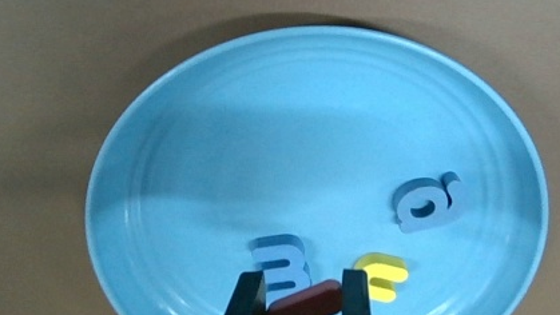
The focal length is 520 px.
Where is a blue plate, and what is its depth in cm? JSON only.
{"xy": [294, 130], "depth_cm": 22.1}
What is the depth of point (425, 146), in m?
0.227
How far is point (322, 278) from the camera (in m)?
0.254
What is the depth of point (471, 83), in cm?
20.1
